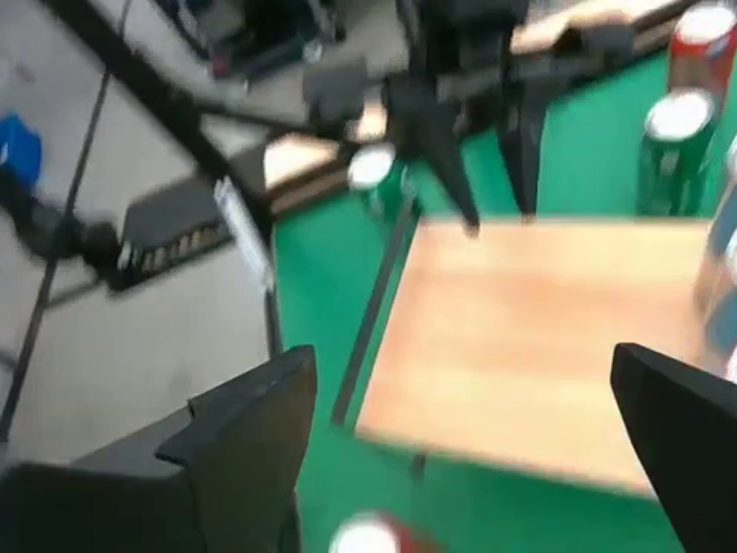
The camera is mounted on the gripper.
> The spot at pixel 118,398 or the spot at pixel 722,409, farther from camera? Tell me briefly.
The spot at pixel 118,398, by depth.
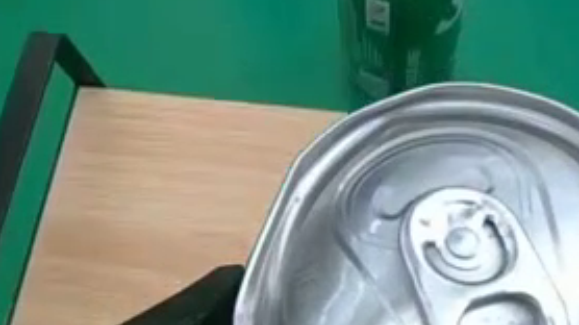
> The spot at pixel 400,28 or the spot at pixel 438,223, farther from camera? Tell me briefly.
The spot at pixel 400,28, by depth.
